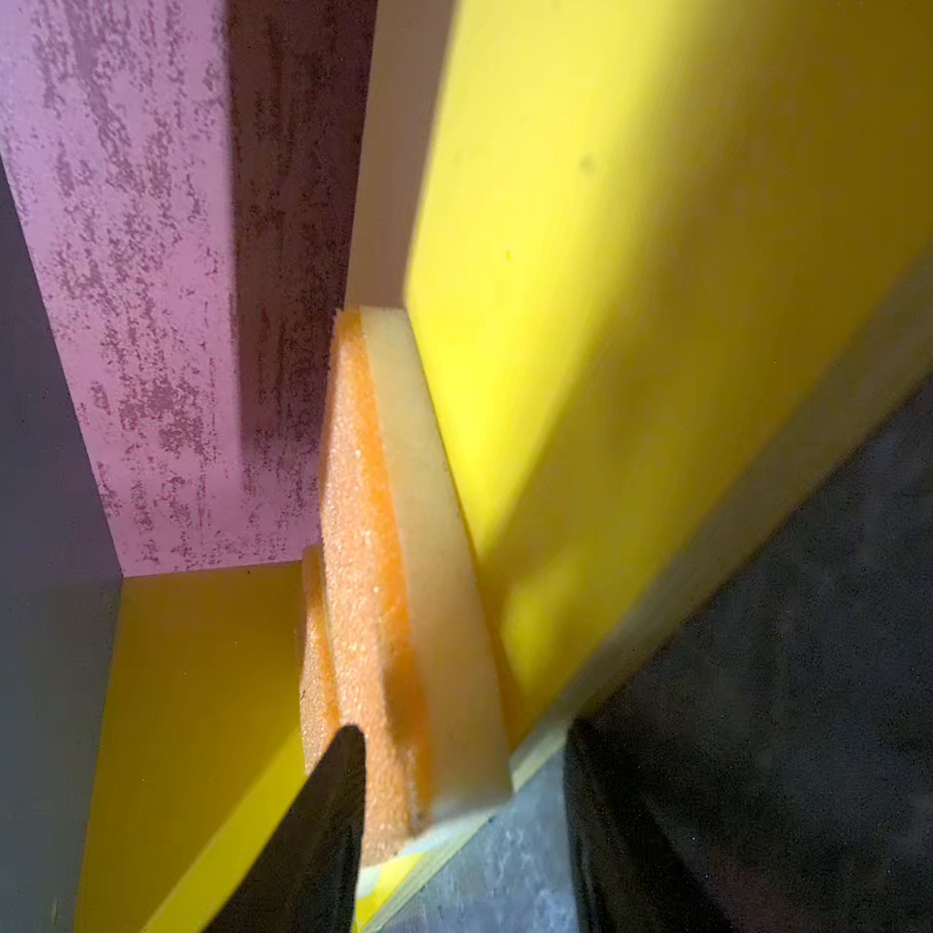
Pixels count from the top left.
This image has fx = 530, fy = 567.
In the image, to point at the orange sponge at [408, 635], up or down for the end effector?
a: up
b: down
Answer:
a
How far forward of the tool tip is the orange sponge at [408, 635], along the tool axis?
Answer:
1 cm
